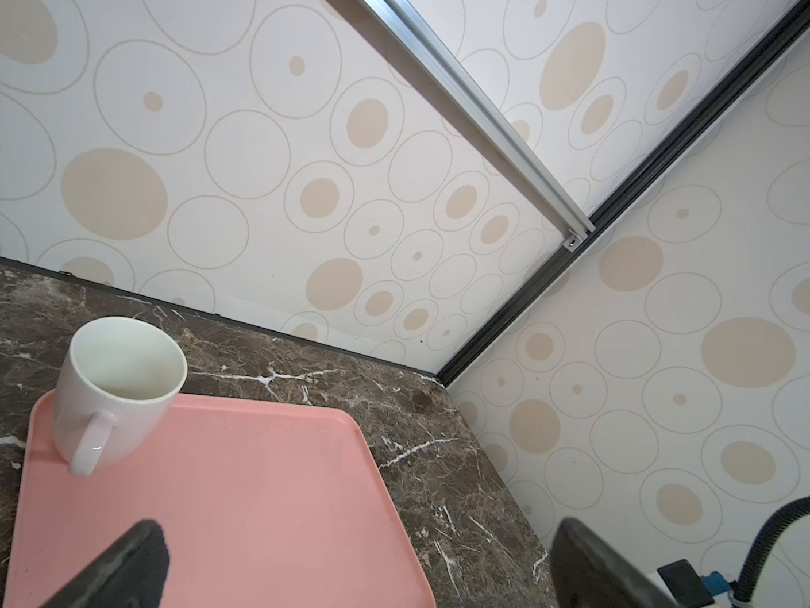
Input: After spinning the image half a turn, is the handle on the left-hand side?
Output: no
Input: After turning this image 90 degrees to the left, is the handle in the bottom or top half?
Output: bottom
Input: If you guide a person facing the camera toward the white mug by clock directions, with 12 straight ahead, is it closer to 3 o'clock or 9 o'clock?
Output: 3 o'clock
